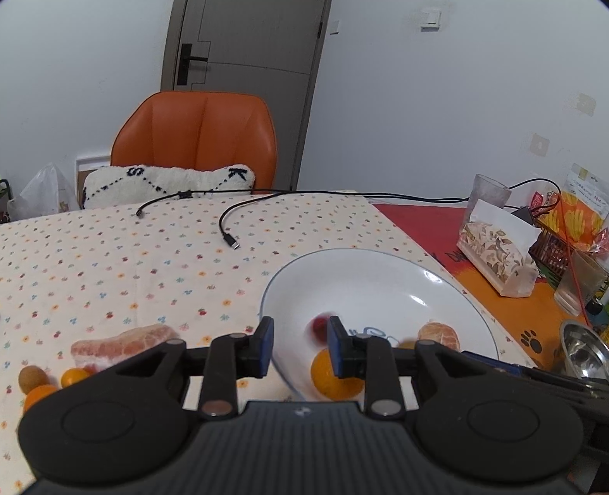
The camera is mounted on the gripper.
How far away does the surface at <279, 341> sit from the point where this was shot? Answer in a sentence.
It's about 19.1 centimeters away.

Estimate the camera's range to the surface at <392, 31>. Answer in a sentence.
The camera is 94.1 centimeters from the surface at <392, 31>.

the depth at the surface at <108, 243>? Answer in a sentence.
The depth is 29.2 centimeters.

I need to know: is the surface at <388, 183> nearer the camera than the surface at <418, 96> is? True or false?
false

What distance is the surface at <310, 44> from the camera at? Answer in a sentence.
I'd say 138.6 centimeters.

